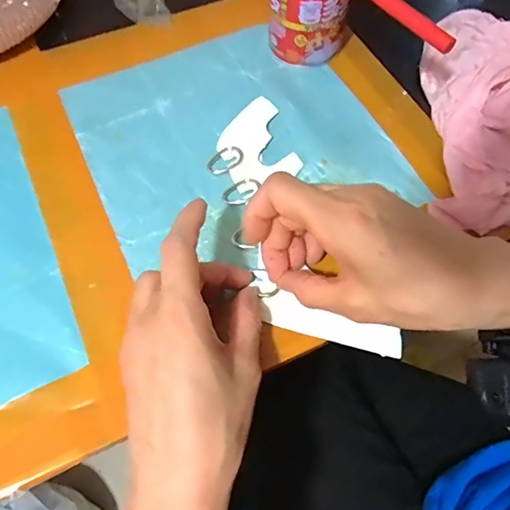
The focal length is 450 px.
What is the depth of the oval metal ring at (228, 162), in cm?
34.1
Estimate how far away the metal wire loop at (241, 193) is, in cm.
32.8
